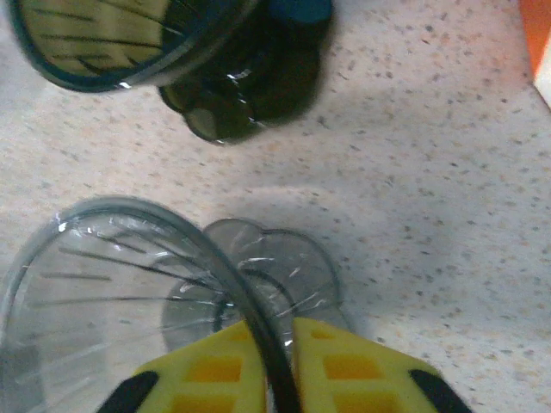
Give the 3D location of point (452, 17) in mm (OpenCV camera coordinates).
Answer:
(74, -81, 140)

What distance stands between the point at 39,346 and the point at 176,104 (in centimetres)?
12.5

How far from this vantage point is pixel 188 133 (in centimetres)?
18.4

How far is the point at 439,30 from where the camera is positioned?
5.57 inches

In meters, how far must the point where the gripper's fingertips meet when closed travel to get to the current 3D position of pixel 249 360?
0.027

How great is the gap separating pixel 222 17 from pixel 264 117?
7.3cm

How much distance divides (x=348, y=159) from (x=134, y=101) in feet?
0.441

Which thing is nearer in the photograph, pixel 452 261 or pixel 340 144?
pixel 452 261

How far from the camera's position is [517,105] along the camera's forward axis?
0.129 m

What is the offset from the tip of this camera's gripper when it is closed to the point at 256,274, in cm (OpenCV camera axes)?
(-1.1, -0.5, 6.3)

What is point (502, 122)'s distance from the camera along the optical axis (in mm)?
130

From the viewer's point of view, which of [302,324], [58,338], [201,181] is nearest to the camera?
[302,324]

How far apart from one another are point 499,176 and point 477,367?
74 millimetres

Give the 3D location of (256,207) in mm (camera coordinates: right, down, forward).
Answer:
(-10, -1, 166)

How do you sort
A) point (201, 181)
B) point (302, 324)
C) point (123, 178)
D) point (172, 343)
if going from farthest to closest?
point (123, 178)
point (201, 181)
point (172, 343)
point (302, 324)

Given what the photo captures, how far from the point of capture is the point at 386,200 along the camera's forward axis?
0.144 meters

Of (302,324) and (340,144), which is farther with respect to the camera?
(340,144)

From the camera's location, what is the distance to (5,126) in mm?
245

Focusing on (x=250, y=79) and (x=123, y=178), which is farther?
(x=123, y=178)

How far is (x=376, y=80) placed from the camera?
149 millimetres

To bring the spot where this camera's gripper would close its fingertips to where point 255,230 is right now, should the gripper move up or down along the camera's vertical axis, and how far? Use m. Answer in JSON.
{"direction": "up", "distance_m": 0.025}

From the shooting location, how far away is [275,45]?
0.158 m

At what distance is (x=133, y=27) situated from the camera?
0.142 m

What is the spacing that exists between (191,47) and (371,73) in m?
0.093

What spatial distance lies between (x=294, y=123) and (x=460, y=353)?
120 mm

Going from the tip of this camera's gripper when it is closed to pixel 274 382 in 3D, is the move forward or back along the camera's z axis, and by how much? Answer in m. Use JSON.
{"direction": "back", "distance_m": 0.029}

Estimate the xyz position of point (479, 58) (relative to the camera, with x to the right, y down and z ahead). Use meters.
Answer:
(0.082, -0.062, 0.135)
